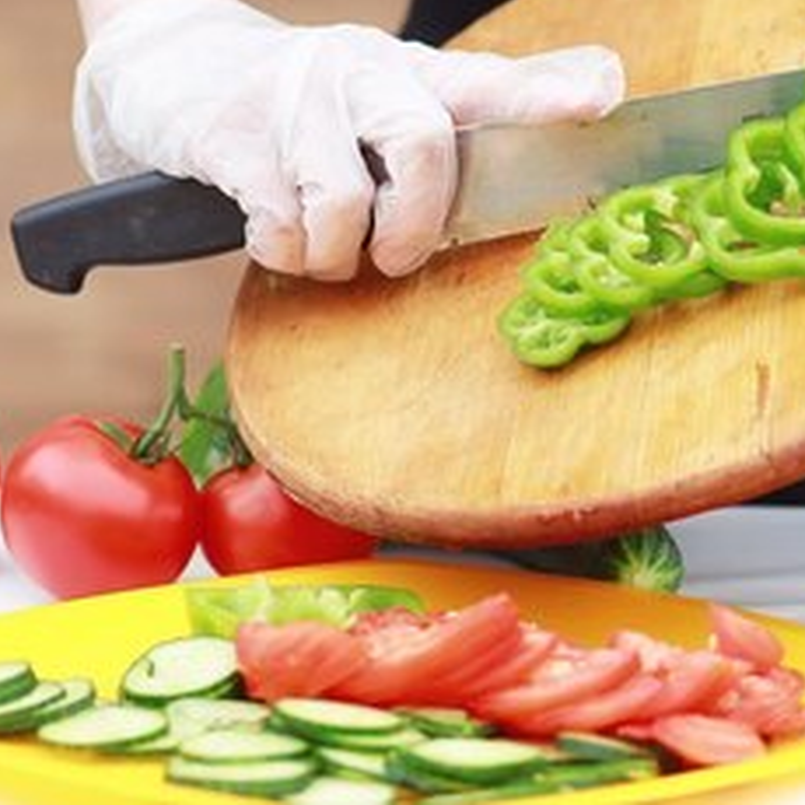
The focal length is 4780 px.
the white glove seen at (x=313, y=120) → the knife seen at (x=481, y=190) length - 0.06 meters
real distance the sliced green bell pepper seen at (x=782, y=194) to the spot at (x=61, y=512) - 0.28 meters
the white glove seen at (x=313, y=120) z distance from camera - 1.62 meters
